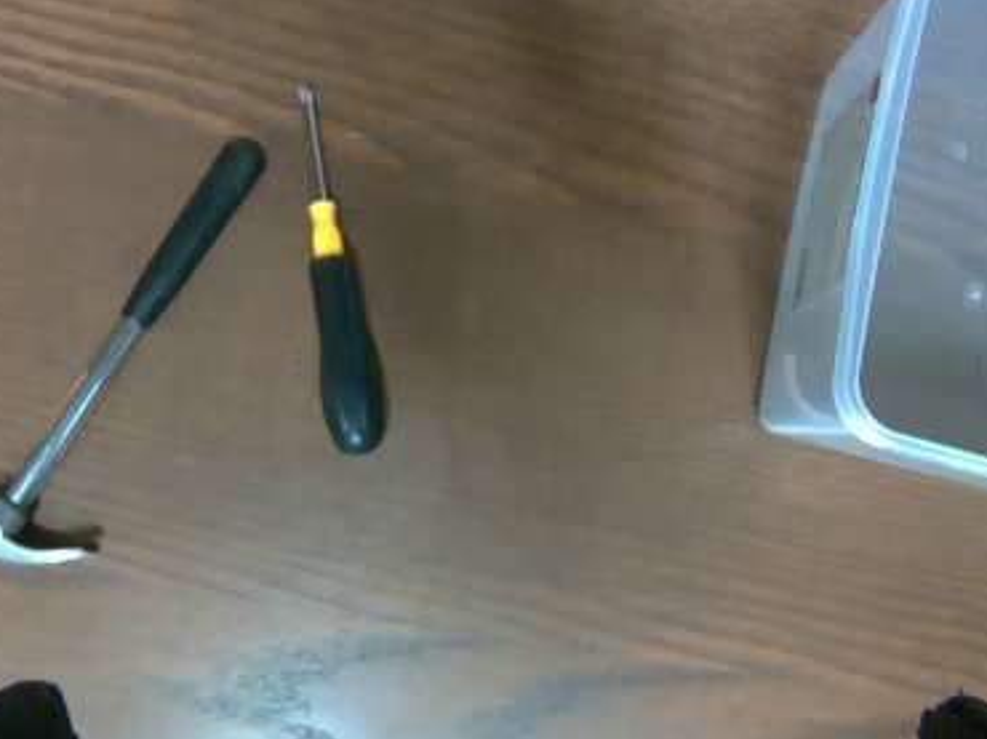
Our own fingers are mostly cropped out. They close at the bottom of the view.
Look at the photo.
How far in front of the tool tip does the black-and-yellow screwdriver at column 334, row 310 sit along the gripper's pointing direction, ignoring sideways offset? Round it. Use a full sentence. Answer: Looking down the gripper's axis, the fingertips are behind the black-and-yellow screwdriver at column 334, row 310 by 25 cm.
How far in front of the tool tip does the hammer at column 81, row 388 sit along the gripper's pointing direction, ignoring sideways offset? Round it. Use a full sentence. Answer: Looking down the gripper's axis, the fingertips are behind the hammer at column 81, row 388 by 23 cm.
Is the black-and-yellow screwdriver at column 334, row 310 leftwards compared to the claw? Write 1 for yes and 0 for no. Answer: 1
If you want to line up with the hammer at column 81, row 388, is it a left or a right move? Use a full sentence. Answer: The hammer at column 81, row 388 lies to the gripper's left.
